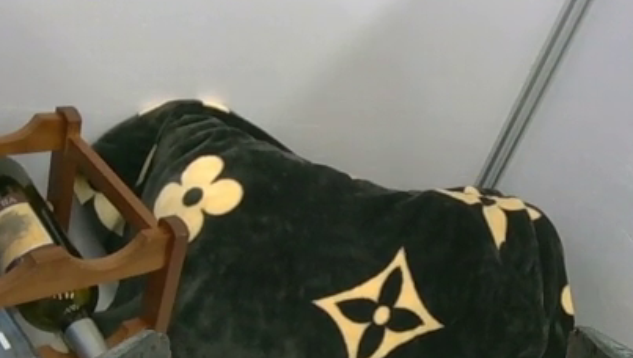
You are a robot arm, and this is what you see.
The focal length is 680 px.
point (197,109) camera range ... 85 centimeters
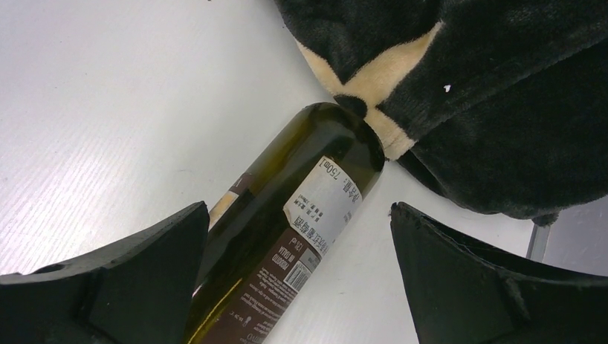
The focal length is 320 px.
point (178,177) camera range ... 23 centimeters
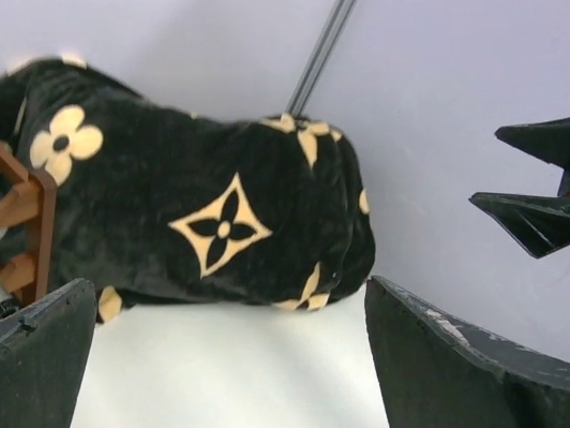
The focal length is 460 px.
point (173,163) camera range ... 62 centimeters
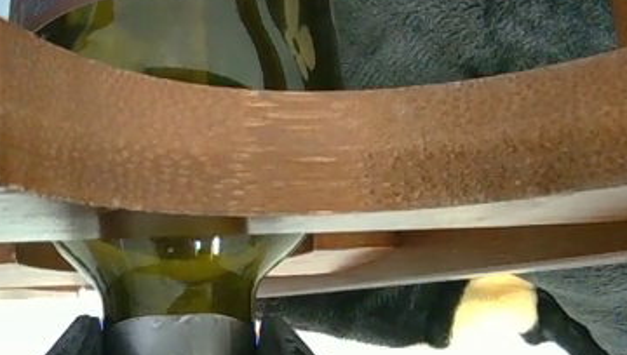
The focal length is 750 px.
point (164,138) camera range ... 8 centimeters
